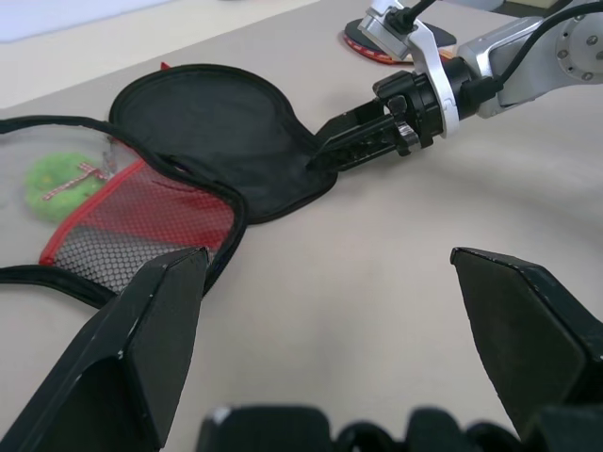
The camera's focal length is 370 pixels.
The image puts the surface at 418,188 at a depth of 12.3 inches.
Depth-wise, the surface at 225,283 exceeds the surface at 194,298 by 5.8 inches.
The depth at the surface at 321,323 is 8.9 inches.
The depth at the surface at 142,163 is 12.1 inches.
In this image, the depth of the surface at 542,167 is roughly 13.1 inches.
